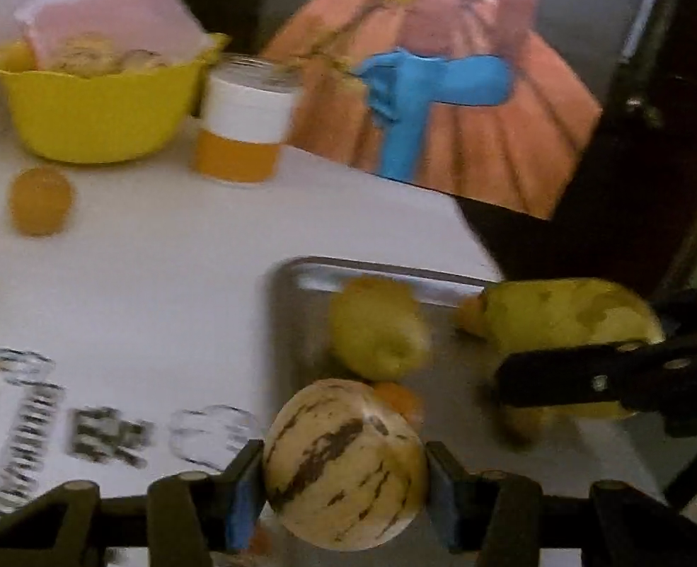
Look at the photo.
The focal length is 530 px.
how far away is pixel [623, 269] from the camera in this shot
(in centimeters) 88.0
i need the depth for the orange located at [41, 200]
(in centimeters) 29.3
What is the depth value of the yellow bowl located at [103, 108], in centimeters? 34.9
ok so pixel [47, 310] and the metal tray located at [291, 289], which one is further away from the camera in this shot metal tray located at [291, 289]
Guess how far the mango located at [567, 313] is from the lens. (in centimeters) 17.1
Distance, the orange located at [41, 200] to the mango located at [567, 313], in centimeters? 30.5
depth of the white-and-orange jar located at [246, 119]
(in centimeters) 41.2
